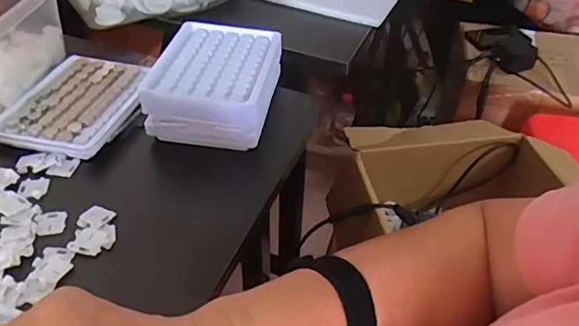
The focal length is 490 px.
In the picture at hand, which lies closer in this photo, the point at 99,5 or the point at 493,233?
the point at 493,233

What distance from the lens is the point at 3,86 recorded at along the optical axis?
0.448m

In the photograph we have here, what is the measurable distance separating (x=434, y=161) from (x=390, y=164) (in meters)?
0.074

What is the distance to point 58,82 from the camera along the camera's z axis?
477 millimetres

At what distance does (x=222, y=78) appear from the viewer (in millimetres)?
436

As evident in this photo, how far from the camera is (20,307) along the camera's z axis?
0.321 m

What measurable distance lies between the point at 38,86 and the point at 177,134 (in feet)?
0.473

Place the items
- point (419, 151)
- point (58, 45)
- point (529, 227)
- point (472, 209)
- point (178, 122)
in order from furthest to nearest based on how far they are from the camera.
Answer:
point (419, 151) > point (58, 45) > point (178, 122) > point (472, 209) > point (529, 227)

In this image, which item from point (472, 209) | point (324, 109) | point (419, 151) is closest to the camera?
point (472, 209)

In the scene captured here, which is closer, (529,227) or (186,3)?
(529,227)

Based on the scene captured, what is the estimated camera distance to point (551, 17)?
1.528m

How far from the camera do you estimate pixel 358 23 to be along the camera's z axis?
2.079 ft

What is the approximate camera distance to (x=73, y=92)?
1.538 feet

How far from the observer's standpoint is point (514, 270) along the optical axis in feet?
0.991

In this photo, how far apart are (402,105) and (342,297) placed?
125.8 centimetres

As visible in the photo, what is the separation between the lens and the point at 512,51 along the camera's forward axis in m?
1.115

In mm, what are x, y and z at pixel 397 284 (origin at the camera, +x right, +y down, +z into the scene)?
(67, 75, 301)

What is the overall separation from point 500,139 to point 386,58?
0.630 metres

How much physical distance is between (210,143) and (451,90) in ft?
3.862

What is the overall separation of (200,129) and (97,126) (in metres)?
0.089

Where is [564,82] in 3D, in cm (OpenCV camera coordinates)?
(69.8, -20.4, 119.8)

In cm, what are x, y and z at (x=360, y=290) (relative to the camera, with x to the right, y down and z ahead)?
(4.2, 7.5, 28.8)

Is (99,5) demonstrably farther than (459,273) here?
Yes
